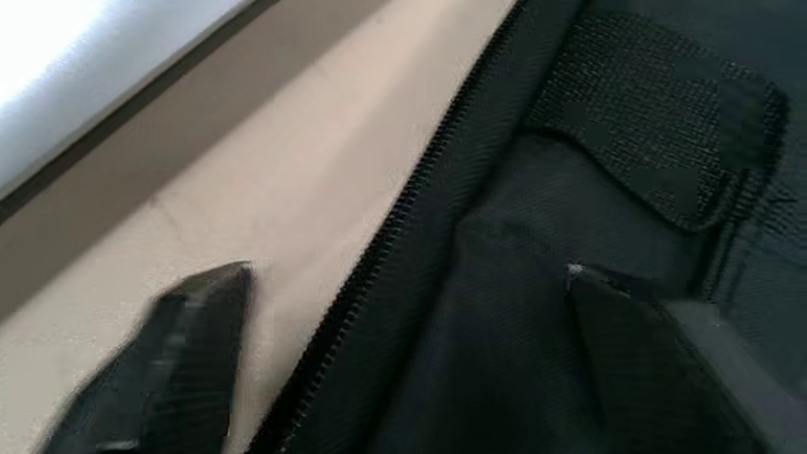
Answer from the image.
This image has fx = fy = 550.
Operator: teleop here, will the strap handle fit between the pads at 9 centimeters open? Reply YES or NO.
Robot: YES.
